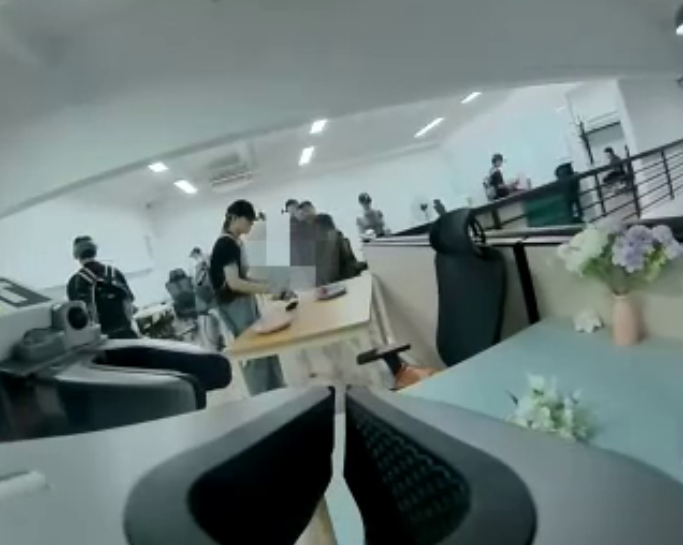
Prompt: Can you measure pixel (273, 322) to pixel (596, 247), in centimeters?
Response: approx. 167.5 centimeters

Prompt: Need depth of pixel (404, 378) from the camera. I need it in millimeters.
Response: approx. 1355 millimeters

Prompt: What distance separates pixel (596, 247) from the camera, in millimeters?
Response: approx. 602 millimeters

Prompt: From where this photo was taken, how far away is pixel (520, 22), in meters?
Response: approx. 2.532 meters

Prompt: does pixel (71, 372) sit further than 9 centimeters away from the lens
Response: yes

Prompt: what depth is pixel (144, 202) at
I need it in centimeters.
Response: approx. 499.9 centimeters

